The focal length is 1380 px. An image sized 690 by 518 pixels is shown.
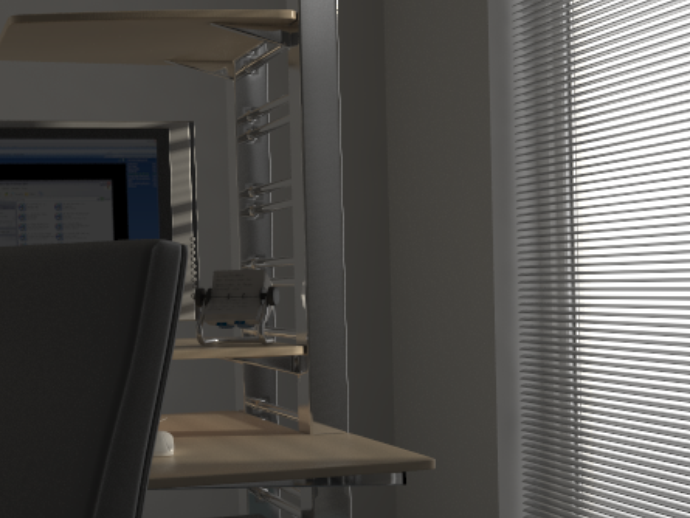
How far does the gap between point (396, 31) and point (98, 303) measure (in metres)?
3.23

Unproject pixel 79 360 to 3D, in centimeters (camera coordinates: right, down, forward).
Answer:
(-24, 9, 126)

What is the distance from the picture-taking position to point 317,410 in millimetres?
2426

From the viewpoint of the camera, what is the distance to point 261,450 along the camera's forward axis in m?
2.21

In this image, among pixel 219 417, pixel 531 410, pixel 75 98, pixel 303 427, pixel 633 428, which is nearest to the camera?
pixel 303 427

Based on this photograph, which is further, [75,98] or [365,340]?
[365,340]

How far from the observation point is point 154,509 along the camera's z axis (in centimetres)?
421

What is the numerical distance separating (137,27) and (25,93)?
5.75 feet

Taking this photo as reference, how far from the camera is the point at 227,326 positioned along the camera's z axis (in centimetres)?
249

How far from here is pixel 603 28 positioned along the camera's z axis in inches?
130

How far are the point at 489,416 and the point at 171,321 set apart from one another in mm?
2581

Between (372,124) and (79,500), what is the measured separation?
132 inches

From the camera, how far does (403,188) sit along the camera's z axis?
4.35m

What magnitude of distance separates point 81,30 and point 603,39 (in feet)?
5.00

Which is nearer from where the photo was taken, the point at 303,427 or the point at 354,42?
the point at 303,427

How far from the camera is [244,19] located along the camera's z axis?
2420mm

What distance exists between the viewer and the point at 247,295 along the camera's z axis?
2.49m

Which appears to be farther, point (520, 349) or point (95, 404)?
point (520, 349)

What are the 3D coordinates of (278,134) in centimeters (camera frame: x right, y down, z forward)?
(-21, -39, 436)

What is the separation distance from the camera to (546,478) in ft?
11.7

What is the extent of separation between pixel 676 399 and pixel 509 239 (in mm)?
887

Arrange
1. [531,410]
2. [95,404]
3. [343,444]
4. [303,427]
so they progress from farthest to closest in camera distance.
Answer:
[531,410] > [303,427] > [343,444] > [95,404]

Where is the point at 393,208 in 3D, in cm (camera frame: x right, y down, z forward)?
(16, -16, 444)
